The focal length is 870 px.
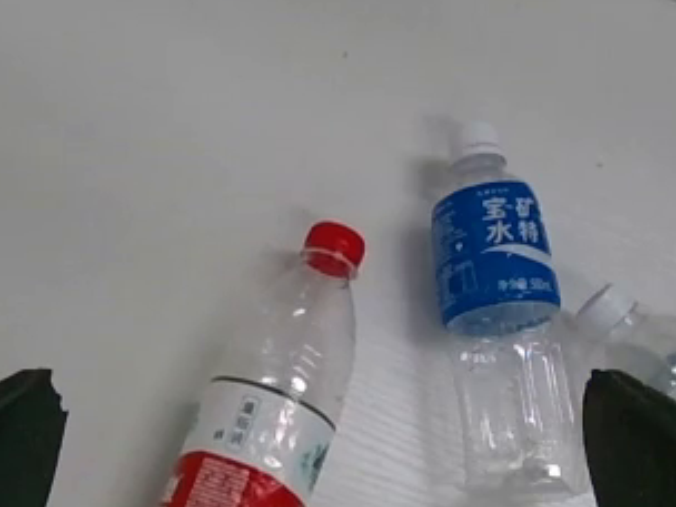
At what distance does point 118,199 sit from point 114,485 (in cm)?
15.4

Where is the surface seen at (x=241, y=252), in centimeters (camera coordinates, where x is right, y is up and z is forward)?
(-5.3, 0.0, 48.1)

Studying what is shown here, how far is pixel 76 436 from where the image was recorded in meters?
0.425

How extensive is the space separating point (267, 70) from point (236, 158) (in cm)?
6.4

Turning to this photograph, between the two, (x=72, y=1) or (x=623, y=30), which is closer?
(x=72, y=1)

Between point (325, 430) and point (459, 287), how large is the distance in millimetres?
104

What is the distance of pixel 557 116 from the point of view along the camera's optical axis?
0.562m

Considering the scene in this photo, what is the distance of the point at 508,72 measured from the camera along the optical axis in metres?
0.568

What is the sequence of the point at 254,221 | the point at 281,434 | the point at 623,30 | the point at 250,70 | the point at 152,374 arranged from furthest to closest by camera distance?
the point at 623,30 > the point at 250,70 > the point at 254,221 > the point at 152,374 > the point at 281,434

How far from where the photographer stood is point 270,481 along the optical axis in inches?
14.99

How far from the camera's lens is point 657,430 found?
11.3 centimetres

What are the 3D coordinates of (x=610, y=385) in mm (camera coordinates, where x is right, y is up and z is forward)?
(43, -21, 134)

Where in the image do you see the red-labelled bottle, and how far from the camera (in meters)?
(241, 492), 0.376 meters

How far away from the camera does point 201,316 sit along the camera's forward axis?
46.2 cm

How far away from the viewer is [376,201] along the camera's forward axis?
511 millimetres

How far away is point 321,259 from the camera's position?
45.5 centimetres

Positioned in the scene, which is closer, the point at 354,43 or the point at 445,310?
the point at 445,310

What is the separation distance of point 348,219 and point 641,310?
18.6 centimetres
